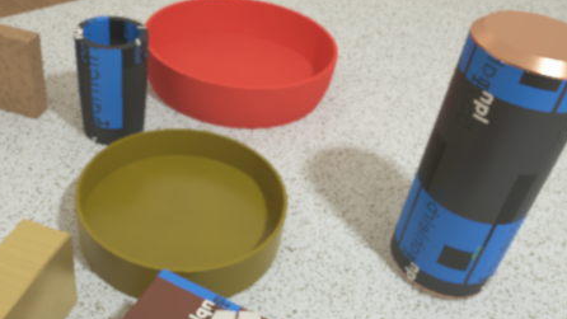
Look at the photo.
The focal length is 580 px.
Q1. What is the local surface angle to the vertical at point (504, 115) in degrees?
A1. 0

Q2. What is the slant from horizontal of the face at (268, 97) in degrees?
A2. 89

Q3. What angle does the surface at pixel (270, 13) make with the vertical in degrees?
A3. 2

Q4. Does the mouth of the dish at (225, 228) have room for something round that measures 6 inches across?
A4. no

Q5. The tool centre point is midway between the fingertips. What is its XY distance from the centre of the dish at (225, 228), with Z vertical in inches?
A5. 6

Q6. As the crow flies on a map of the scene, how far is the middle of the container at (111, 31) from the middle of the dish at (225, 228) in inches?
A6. 4

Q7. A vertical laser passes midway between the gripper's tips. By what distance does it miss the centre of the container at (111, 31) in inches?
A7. 9

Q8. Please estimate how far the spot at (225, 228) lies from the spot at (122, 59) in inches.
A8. 4

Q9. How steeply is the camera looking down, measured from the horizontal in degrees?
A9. 38

